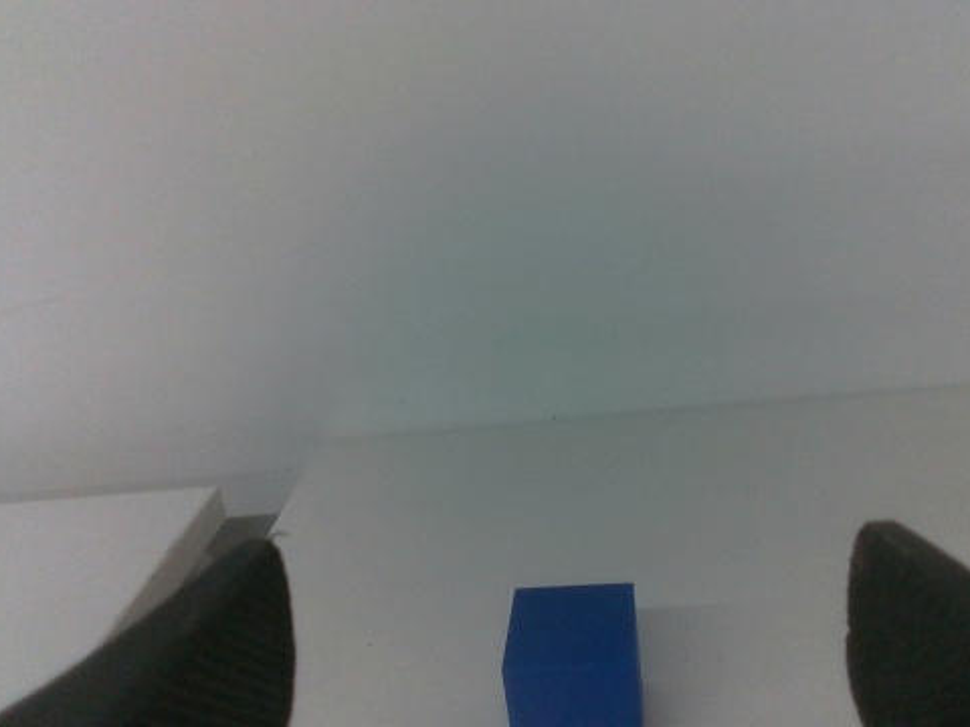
**Question:** If we only count the gripper's forward direction, how far is the blue cube from the fingertips (cm)? No need to be exact.
**Answer:** 17 cm

